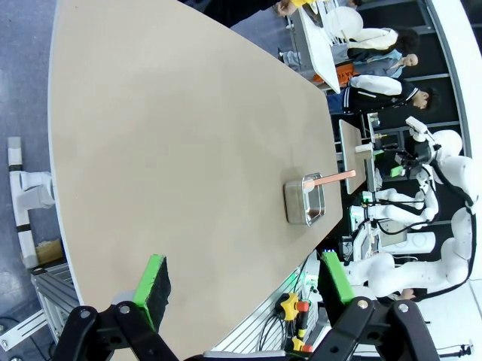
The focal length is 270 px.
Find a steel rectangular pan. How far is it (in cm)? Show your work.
Location: (295, 203)
Endpoints: (302, 178), (307, 224)
Size in the image = sqrt((307 - 302)^2 + (224 - 178)^2) = 46 px
Actual size ≈ 11.3 cm
Depth = focal length * actual size / size in the image = 270 * 11.3 / 46 = 66.3 cm
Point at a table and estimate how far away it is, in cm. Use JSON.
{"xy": [166, 135], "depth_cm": 36.8}
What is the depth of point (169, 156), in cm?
36.9
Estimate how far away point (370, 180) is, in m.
2.95
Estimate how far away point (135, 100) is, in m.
0.32
